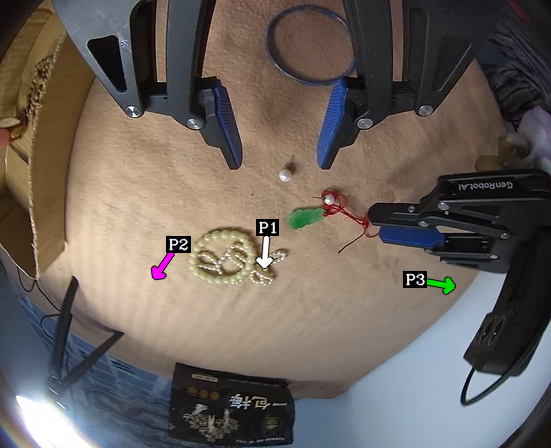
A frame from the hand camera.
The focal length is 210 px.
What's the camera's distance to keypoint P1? Approx. 19.0 cm
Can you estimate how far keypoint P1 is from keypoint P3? Approx. 36.7 cm
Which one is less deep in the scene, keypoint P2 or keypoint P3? Keypoint P2
